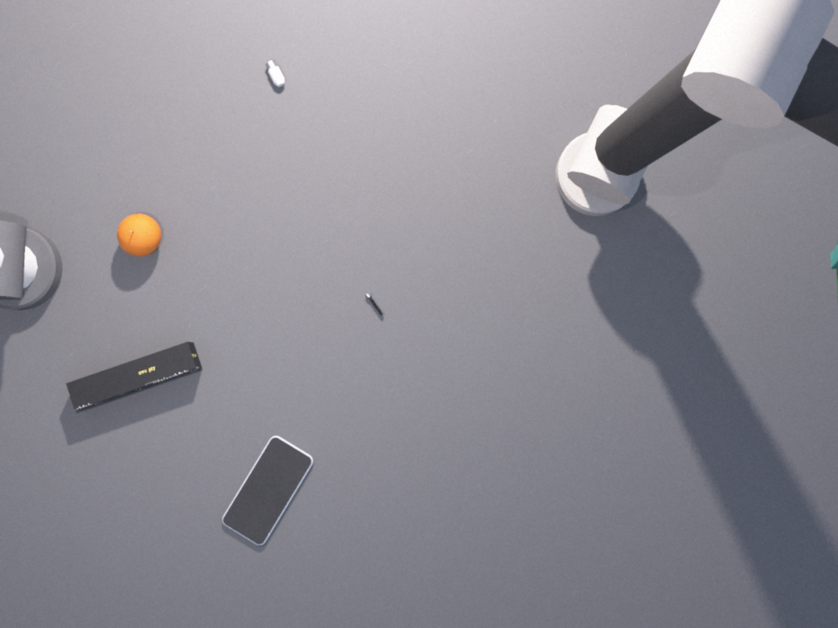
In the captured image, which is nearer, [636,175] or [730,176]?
[636,175]

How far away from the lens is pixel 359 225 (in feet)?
4.85

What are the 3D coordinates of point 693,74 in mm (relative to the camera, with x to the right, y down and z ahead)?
(251, -220, 845)

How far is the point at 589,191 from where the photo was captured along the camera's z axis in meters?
1.38

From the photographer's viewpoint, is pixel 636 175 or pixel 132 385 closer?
pixel 636 175

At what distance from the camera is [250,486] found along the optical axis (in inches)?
56.81

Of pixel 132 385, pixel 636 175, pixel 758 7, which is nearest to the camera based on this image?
pixel 758 7

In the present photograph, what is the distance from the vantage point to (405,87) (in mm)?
1493

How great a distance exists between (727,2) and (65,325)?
109.1cm

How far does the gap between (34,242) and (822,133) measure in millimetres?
1133

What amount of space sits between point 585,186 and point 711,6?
412 mm

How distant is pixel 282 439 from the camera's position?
57.04 inches

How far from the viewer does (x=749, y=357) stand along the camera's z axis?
1.47 metres

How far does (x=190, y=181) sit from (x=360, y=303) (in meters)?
0.34

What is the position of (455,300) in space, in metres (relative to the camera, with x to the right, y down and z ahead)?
(0.058, -0.022, 1.470)

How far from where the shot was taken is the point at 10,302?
143.5cm

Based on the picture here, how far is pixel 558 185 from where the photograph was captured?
146.6 centimetres
